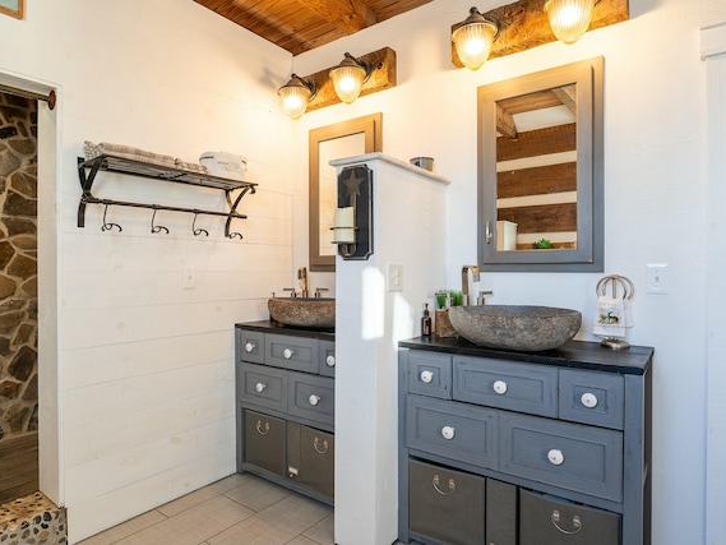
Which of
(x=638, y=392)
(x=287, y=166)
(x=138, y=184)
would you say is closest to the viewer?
(x=638, y=392)

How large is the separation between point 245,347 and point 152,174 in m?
1.09

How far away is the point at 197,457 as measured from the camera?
2.48 m

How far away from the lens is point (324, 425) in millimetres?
2294

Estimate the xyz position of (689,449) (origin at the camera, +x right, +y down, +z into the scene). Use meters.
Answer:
(1.29, 0.70, 1.82)

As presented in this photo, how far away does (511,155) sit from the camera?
87.2 inches

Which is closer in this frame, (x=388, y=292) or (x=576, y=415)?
(x=576, y=415)

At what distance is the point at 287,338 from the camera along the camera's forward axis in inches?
95.8

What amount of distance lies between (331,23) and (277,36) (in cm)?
41

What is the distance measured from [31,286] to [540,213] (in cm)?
336

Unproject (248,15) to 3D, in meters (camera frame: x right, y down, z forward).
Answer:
(-0.68, -1.51, 2.63)

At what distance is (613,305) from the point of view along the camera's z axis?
185 centimetres

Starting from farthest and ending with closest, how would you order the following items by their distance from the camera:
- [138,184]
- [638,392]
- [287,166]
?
1. [287,166]
2. [138,184]
3. [638,392]

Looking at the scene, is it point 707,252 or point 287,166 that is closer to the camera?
point 707,252

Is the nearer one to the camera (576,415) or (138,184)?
(576,415)

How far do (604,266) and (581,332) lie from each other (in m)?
0.31

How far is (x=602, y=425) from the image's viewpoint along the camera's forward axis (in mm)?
1543

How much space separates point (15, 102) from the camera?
3066 millimetres

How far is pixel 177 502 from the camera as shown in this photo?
2.34m

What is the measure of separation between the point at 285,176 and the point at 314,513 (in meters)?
2.03

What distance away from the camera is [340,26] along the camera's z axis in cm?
257

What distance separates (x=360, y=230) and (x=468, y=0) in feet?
4.65

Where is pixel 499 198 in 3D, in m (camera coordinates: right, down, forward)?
(0.67, -0.37, 2.24)
